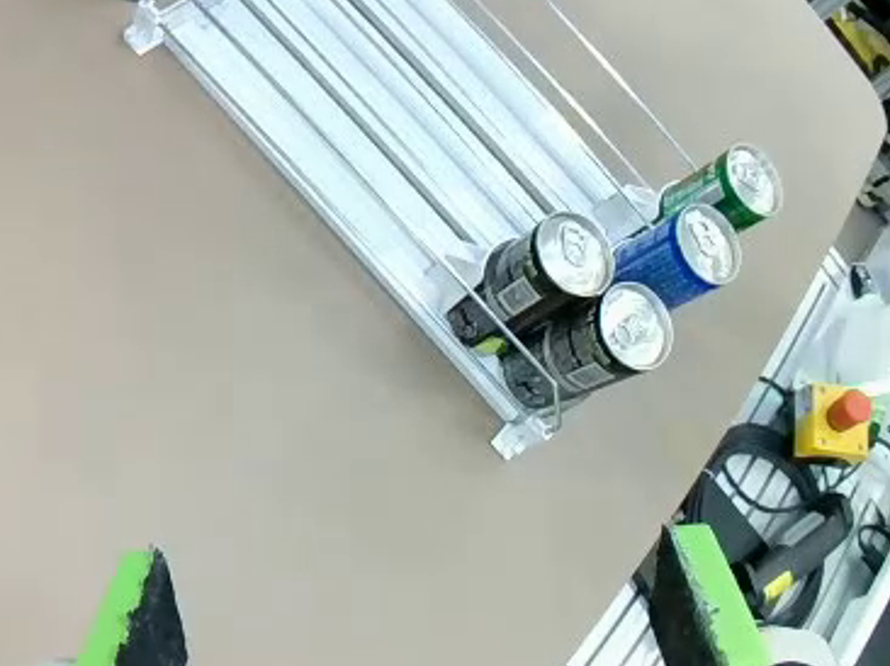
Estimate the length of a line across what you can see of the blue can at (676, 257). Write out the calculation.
Real size: about 5.0 cm
Edge pixels: (659, 223), (696, 297)
Size in pixels = sqrt((696 - 659)^2 + (297 - 223)^2) = 83 px
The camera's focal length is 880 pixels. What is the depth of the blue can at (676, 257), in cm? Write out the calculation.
Distance from the camera = focal length * real size / size in pixels = 880 * 5.0 / 83 = 53.0 cm
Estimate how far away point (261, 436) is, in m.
0.514
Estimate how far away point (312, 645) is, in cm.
48.6
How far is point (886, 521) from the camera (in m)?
0.878
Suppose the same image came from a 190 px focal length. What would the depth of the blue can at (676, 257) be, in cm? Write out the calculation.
Distance from the camera = focal length * real size / size in pixels = 190 * 5.0 / 83 = 11.4 cm
